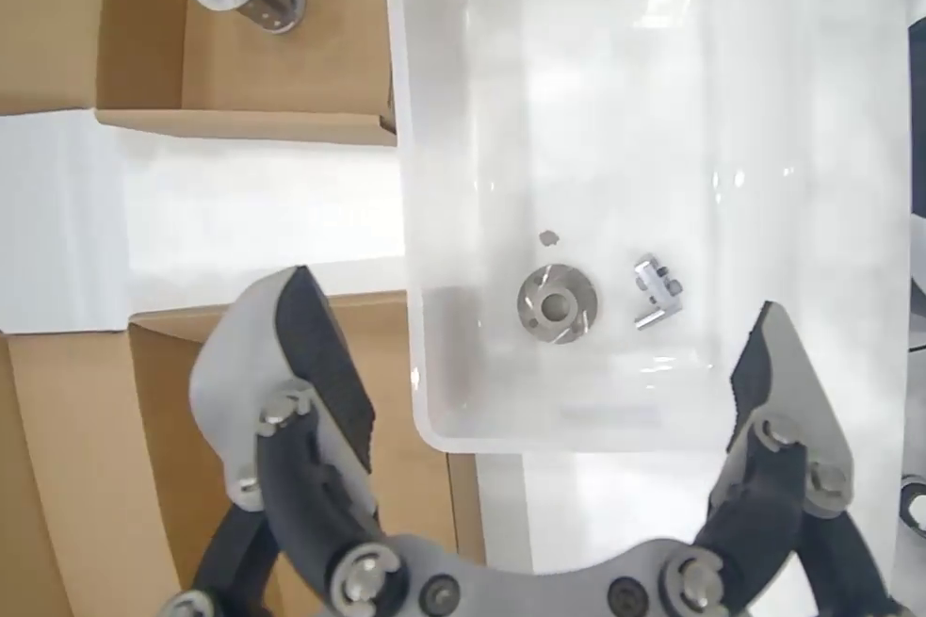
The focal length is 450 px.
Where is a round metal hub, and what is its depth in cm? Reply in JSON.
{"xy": [558, 303], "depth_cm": 30.6}
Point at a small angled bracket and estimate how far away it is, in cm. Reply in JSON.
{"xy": [657, 289], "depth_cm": 30.4}
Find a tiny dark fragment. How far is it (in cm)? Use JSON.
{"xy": [547, 239], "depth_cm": 31.4}
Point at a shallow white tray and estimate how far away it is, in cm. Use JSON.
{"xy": [401, 68], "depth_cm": 22.7}
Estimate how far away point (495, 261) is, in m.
0.32
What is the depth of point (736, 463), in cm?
8.5
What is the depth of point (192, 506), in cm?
32.6
